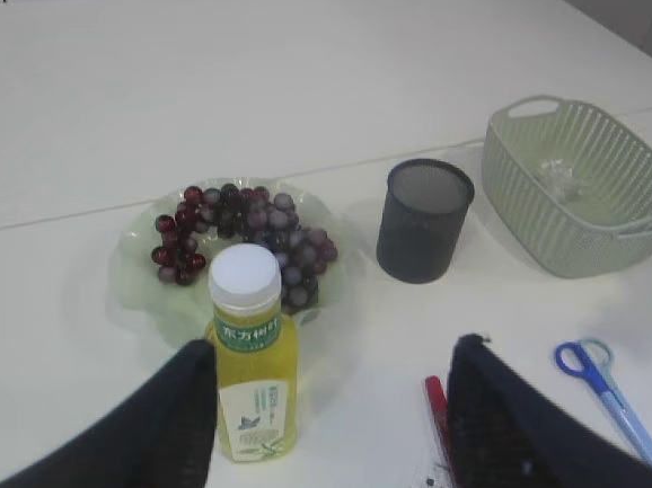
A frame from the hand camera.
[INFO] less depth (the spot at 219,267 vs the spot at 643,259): The spot at 219,267.
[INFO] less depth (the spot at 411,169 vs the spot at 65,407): The spot at 65,407.
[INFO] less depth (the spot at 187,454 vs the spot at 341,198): The spot at 187,454.
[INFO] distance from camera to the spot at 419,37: 947 millimetres.
